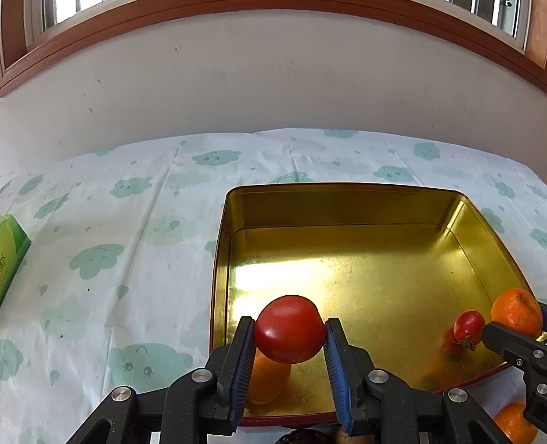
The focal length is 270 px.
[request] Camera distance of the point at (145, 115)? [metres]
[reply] 0.52 m
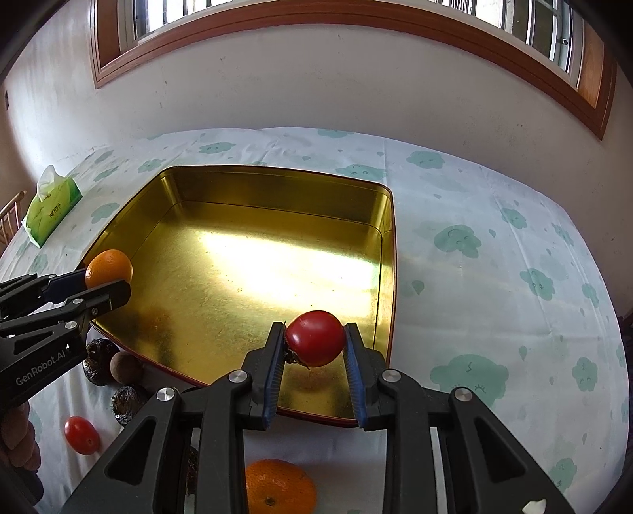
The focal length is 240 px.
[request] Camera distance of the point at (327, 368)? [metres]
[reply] 0.15 m
